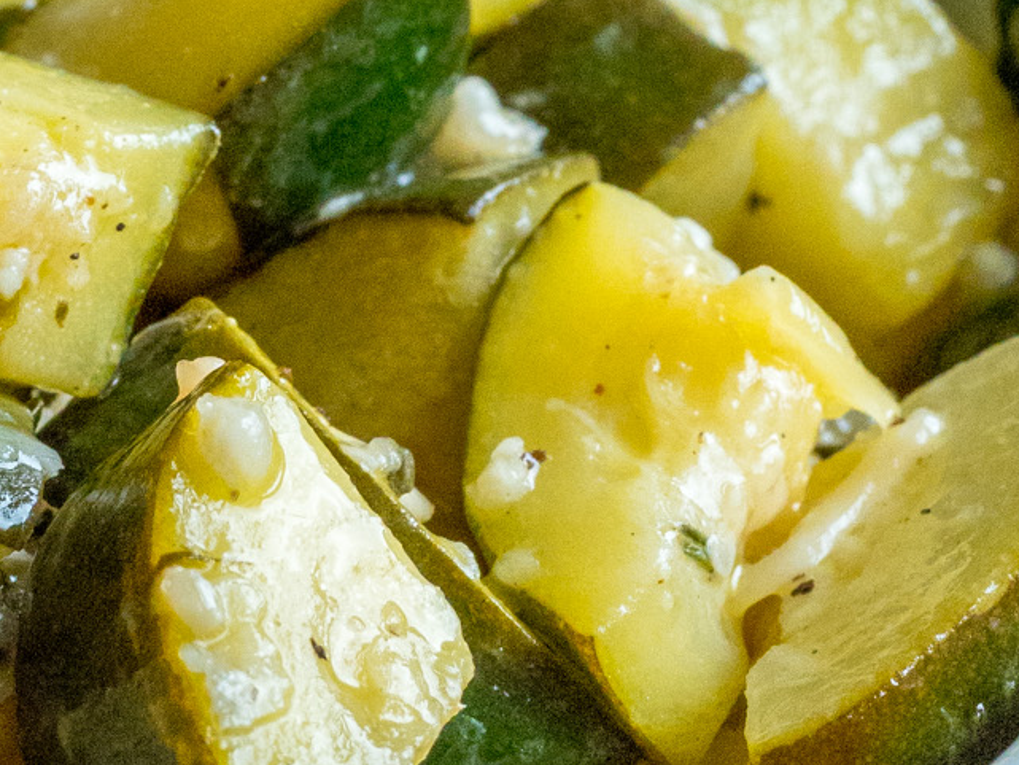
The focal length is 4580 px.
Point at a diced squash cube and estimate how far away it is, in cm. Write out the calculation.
Location: (649, 447)
Edge pixels: (643, 199), (654, 756)
Size in the image = √((654 - 643)² + (756 - 199)²) = 557 px
Actual size ≈ 2.6 cm
Distance from the camera = focal length × actual size / size in the image = 4580 × 2.6 / 557 = 21.4 cm
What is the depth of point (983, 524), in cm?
20.6
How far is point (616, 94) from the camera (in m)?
0.233
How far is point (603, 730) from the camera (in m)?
0.206
